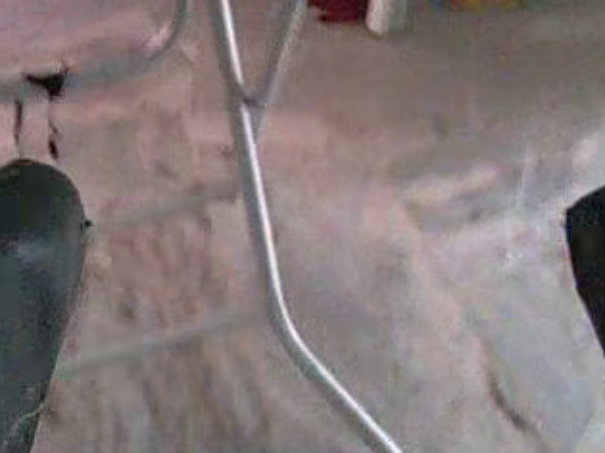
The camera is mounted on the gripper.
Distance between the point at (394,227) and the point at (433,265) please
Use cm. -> approximately 9.7 cm
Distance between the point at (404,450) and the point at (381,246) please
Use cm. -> approximately 35.1 cm
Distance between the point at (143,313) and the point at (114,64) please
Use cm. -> approximately 41.5 cm
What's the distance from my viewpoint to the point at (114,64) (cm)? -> approximately 77.4 cm
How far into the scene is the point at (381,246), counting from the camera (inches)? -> approximately 47.2 in
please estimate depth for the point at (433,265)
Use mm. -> approximately 1171 mm
